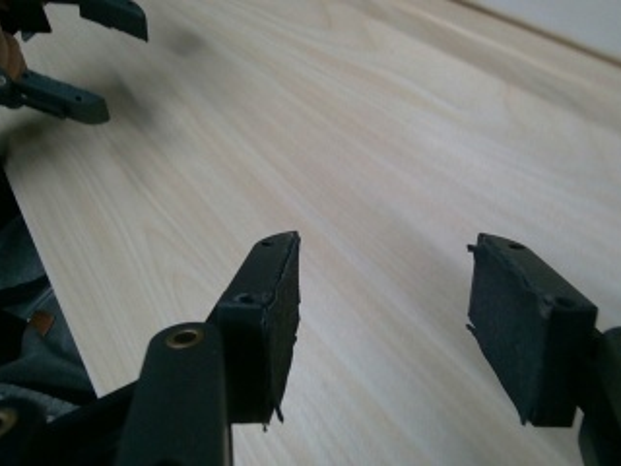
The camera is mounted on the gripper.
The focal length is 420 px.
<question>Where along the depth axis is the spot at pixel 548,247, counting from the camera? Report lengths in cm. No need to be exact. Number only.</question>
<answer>16</answer>
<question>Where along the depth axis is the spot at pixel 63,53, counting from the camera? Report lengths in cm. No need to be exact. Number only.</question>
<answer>40</answer>
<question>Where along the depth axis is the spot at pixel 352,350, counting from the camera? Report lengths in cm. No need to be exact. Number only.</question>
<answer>17</answer>
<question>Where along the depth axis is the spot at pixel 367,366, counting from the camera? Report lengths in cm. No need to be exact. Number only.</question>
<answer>17</answer>
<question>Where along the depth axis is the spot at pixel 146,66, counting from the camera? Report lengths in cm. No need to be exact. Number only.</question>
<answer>33</answer>
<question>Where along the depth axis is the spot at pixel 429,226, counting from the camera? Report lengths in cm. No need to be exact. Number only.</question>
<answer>18</answer>
